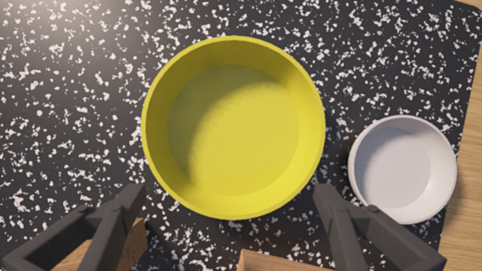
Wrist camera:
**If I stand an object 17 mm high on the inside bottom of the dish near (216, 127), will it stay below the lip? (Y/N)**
Y

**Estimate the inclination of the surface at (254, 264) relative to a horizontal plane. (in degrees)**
90

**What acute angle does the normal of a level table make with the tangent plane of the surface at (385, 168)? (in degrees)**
90

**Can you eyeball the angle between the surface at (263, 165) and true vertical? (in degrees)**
90

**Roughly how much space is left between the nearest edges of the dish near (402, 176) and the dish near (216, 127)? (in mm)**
34

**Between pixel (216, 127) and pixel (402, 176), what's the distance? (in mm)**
179

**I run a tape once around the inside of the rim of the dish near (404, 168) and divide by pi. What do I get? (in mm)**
90

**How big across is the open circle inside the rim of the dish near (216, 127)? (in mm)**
136

